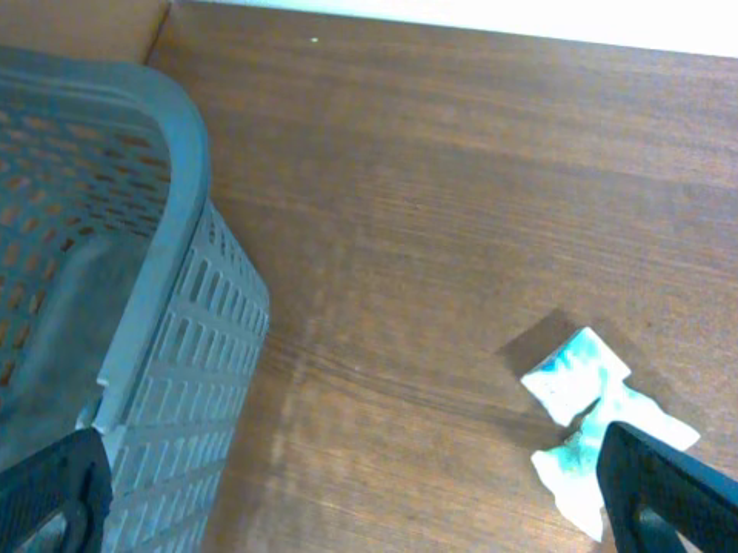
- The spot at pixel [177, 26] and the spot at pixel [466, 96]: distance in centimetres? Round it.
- 38 cm
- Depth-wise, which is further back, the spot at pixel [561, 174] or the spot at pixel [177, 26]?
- the spot at pixel [177, 26]
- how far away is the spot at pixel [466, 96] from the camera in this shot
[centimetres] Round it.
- 55 cm
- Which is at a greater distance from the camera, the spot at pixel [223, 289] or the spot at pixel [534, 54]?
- the spot at pixel [534, 54]
